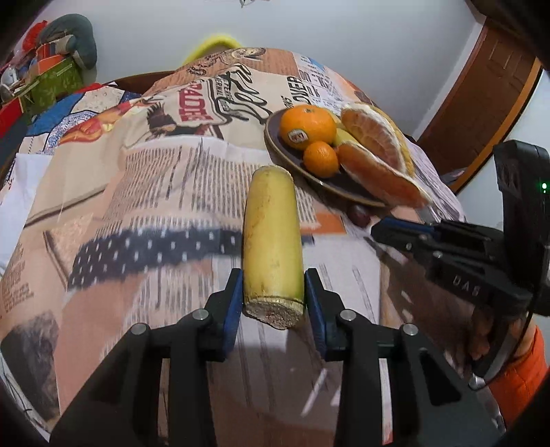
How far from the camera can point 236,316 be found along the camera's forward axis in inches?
3.56

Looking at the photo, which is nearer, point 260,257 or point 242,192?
point 260,257

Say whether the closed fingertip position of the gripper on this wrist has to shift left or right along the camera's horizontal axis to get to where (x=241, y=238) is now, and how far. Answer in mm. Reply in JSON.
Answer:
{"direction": "left", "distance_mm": 24}

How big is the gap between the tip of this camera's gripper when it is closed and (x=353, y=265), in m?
0.068

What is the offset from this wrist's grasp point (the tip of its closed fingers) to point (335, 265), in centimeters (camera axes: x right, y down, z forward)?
(4.6, -0.2, 2.3)

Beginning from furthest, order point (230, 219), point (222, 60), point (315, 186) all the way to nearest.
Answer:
1. point (222, 60)
2. point (315, 186)
3. point (230, 219)

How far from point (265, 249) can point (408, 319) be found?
13.2 centimetres

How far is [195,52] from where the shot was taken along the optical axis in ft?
3.034

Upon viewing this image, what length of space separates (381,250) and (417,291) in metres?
0.053

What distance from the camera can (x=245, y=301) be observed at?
10.3 centimetres

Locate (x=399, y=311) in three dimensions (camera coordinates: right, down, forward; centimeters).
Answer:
(9.9, 7.1, 13.7)

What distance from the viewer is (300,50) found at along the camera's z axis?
3.560ft

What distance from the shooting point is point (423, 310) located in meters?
0.140

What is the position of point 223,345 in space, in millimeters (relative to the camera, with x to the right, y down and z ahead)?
(-19, 45, 66)

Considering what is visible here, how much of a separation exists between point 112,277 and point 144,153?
0.414 feet

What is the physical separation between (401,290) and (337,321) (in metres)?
0.114

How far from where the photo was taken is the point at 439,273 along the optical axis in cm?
9.7

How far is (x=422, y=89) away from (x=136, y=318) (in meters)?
2.423

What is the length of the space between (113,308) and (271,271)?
10.3 centimetres

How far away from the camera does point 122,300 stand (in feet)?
0.321

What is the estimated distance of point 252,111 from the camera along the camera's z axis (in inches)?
10.70

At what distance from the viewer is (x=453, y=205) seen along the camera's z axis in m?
0.318

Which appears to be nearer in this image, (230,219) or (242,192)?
(230,219)

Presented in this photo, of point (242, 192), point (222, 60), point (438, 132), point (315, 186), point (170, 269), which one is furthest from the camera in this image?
point (438, 132)

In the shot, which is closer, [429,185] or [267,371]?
[267,371]

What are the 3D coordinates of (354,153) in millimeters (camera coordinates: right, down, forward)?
(72, -62, 176)

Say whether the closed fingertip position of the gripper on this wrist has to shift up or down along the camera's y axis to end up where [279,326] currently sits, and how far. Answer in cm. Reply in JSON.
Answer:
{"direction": "down", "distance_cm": 2.5}
